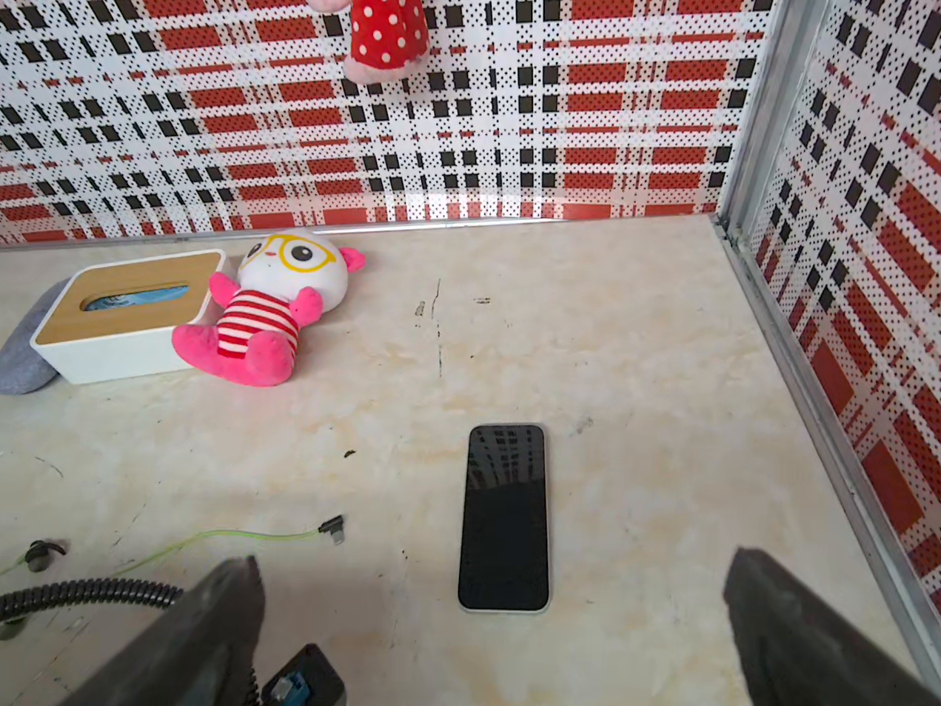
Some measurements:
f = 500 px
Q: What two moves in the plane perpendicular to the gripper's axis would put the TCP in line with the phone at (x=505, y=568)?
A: Right by 0.4 inches / down by 9.8 inches.
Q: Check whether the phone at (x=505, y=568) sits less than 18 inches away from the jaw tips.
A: Yes.
